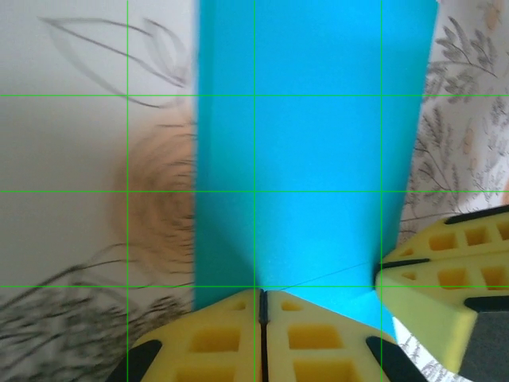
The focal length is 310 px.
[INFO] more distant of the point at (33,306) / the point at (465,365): the point at (465,365)
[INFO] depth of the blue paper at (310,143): 9.6 centimeters
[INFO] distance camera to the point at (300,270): 10.5 centimeters
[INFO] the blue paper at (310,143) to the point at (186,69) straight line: 4.4 centimeters
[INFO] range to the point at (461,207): 18.0 centimeters
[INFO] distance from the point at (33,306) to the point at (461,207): 20.3 centimeters
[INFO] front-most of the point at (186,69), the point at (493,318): the point at (186,69)
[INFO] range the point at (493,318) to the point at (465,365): 2.7 centimeters
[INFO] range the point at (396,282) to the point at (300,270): 4.4 centimeters
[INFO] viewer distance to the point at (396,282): 12.0 centimeters
